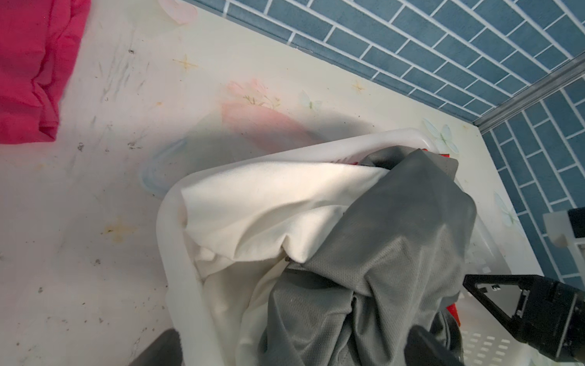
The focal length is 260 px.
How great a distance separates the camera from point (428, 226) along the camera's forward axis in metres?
0.206

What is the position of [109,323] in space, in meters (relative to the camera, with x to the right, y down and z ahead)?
(-0.147, 0.105, 0.206)

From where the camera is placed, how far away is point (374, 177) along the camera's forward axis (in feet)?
0.841

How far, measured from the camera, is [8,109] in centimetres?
21.2

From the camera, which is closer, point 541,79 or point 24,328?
point 24,328

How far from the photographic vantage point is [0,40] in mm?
233

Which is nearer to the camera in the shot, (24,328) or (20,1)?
(24,328)

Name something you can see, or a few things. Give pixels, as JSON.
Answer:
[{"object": "white cloth", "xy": [251, 208]}, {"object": "white basket", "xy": [168, 245]}]

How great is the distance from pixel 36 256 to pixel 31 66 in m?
0.159

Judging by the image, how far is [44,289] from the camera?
0.197 m

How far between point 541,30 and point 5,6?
847 mm

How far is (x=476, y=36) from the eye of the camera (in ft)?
1.774

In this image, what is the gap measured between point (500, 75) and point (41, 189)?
0.879 m

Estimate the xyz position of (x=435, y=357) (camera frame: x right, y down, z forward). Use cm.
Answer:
(4.1, 4.6, 7.3)

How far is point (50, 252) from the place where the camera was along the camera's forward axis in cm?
20.7

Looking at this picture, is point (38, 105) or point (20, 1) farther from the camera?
point (20, 1)

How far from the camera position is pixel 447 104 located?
28.49 inches

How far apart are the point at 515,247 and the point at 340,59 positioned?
0.555 m
